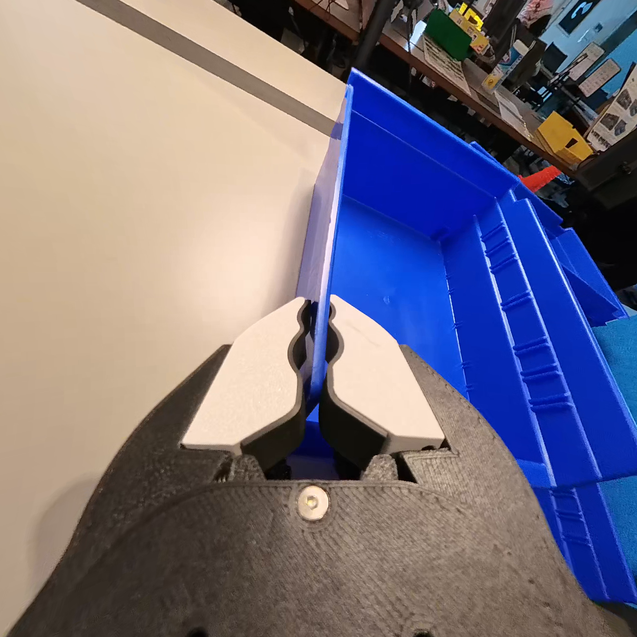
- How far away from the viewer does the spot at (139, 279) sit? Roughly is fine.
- 18 cm
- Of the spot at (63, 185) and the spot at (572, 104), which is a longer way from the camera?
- The spot at (572, 104)
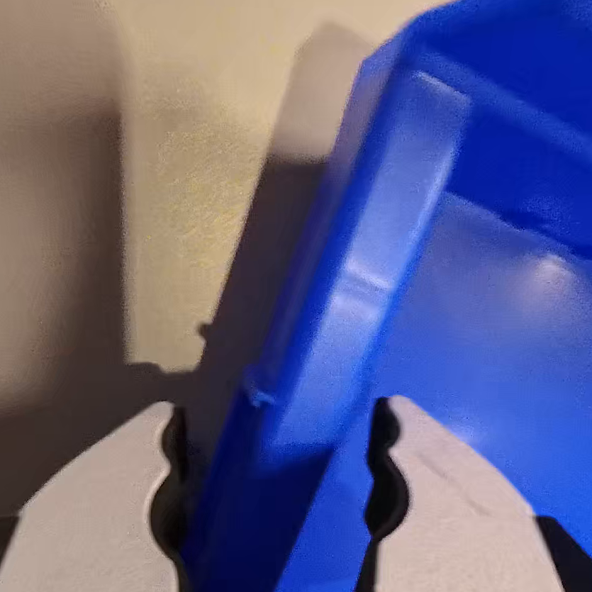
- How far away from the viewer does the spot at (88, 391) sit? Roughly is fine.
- 15 cm
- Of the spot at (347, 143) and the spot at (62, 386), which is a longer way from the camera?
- The spot at (62, 386)
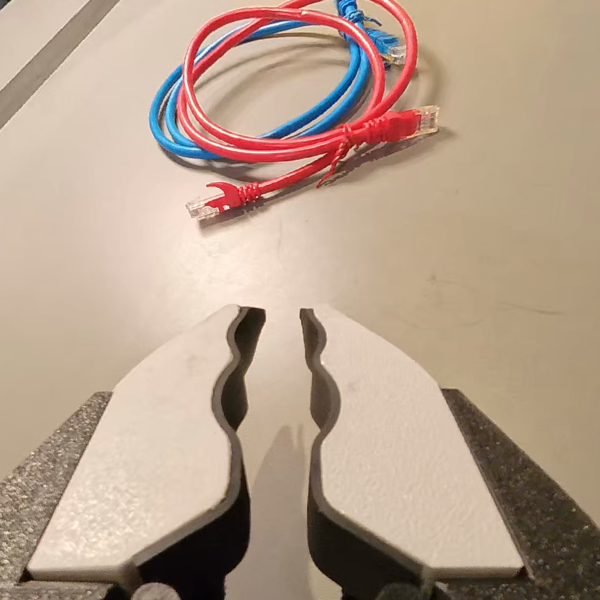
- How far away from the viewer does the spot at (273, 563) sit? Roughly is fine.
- 15 cm
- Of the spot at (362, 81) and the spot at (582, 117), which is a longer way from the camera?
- The spot at (362, 81)
